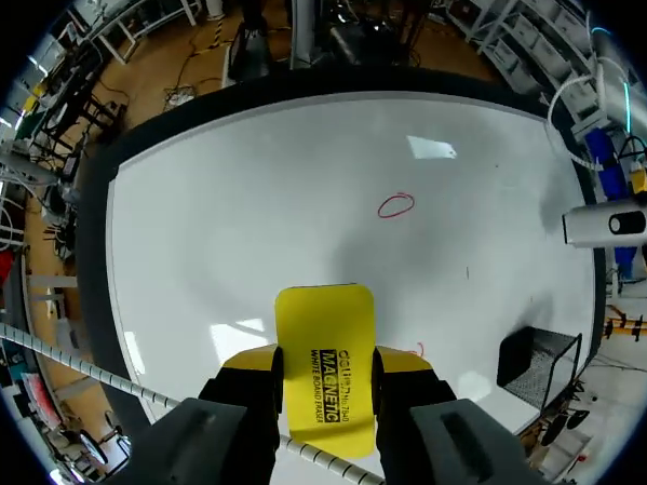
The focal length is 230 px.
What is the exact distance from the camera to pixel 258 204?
22.1 centimetres

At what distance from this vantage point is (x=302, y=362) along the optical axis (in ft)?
0.316

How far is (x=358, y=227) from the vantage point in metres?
0.220

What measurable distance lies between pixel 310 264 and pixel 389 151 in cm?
14.9

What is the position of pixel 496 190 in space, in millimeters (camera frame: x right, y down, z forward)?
(224, -70, 229)

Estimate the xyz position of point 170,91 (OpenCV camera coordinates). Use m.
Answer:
(-1.149, -1.144, 1.128)

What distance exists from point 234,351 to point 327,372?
0.151 metres

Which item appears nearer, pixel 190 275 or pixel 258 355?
pixel 258 355

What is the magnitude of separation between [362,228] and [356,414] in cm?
16.6

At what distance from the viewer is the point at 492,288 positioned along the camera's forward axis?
0.698ft

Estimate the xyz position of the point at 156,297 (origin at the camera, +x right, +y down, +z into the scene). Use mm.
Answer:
(-195, 62, 207)

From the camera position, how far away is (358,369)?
0.309 feet

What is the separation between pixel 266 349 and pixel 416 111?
0.982 ft

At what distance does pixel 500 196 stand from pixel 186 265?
0.389 m

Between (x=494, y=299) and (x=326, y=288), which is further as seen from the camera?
(x=494, y=299)

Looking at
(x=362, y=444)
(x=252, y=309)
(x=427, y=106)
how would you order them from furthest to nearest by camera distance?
(x=427, y=106), (x=252, y=309), (x=362, y=444)

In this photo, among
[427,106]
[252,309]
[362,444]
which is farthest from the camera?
[427,106]

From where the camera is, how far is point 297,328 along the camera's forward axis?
101 millimetres

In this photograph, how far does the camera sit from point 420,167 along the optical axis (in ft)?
0.753

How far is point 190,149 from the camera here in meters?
0.230

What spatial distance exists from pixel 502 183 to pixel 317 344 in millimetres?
308

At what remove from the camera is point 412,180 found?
0.745 feet

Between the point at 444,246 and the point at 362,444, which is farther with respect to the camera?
the point at 444,246
